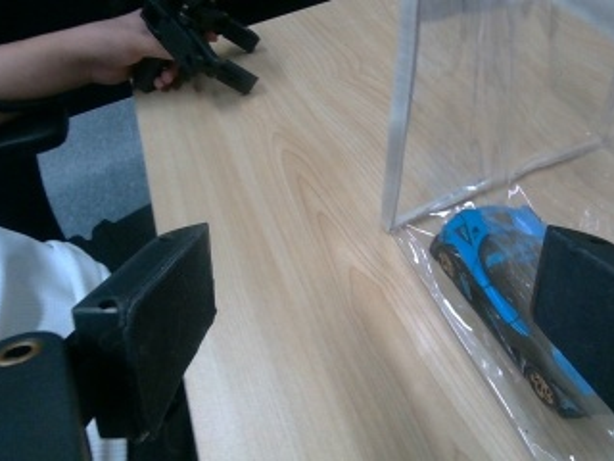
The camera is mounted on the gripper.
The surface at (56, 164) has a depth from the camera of 1509 mm.
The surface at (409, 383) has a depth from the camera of 235 mm.
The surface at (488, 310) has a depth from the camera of 239 mm.
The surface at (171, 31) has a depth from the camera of 413 mm.
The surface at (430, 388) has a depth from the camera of 231 mm.
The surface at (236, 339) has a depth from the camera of 272 mm.
